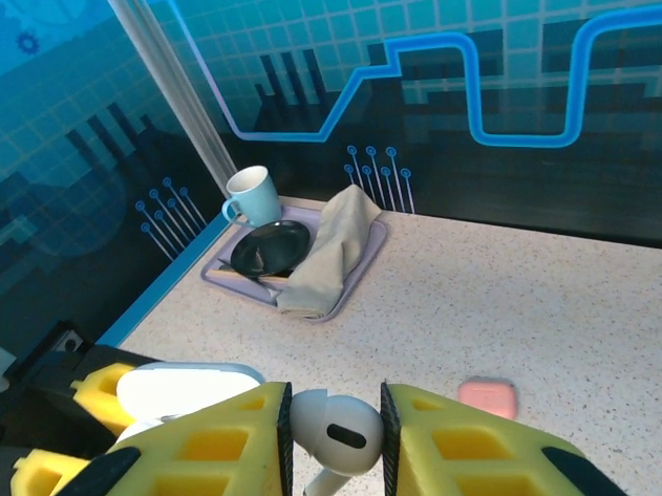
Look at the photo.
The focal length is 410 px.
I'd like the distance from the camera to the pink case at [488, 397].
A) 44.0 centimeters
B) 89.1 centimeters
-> A
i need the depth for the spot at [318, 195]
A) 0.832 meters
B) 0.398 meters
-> A
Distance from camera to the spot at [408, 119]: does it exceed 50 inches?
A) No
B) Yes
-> A
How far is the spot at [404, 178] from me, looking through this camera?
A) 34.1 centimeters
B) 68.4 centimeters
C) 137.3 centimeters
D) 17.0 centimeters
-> B
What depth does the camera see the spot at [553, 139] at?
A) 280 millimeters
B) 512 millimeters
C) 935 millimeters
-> B
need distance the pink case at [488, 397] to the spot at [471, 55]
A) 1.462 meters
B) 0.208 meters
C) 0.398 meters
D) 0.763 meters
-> C
